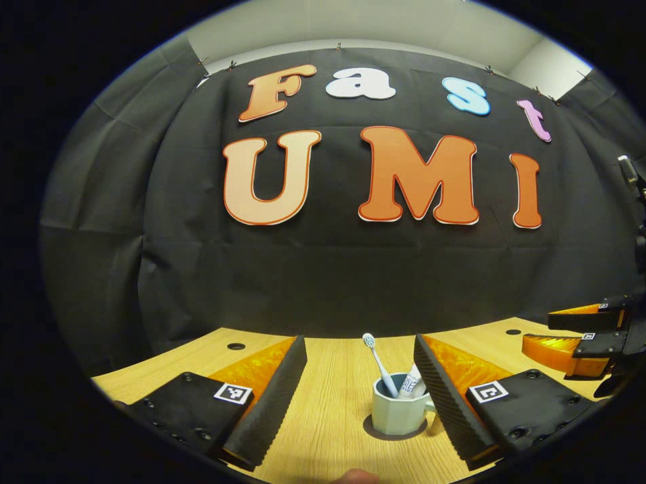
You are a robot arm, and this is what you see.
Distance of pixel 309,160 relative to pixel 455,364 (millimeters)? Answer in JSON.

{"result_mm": 642}

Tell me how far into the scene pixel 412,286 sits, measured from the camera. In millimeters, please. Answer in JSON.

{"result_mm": 603}

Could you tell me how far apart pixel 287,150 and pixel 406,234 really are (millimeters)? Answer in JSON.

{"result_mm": 468}

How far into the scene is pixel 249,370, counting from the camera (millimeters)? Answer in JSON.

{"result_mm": 93}

